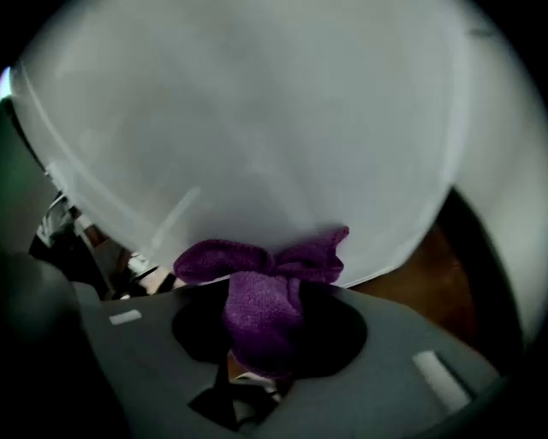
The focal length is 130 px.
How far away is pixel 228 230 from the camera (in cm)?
12.1

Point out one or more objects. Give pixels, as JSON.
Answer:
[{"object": "bunched purple cloth", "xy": [257, 259]}]

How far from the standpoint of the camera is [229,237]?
0.126m
